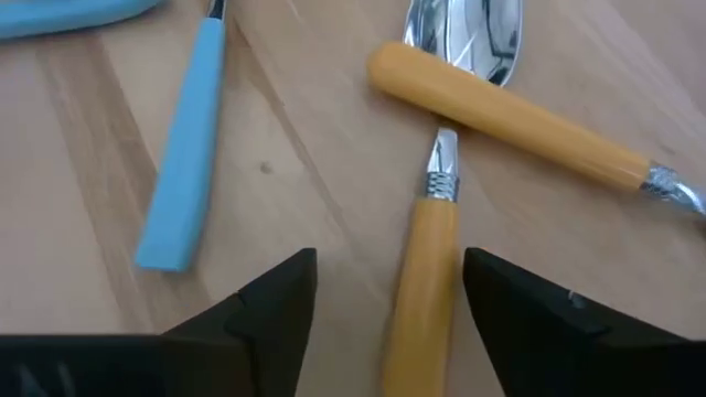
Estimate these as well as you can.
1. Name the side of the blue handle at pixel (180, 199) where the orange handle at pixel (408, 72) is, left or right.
right
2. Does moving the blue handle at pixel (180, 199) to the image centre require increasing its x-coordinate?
yes
